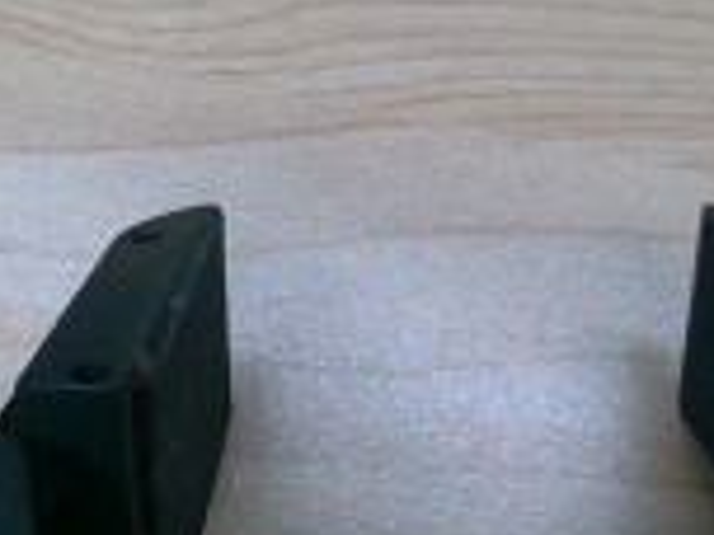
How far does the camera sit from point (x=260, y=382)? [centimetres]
11.1 centimeters
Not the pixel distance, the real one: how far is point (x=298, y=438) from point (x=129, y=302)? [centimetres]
3.5 centimeters
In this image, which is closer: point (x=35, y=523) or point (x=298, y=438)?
point (x=35, y=523)
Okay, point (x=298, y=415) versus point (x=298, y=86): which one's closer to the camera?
point (x=298, y=415)
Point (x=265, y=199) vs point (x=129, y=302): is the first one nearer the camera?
no
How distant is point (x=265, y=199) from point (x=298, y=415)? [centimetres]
2.7 centimeters
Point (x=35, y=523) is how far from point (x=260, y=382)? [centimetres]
4.9 centimeters
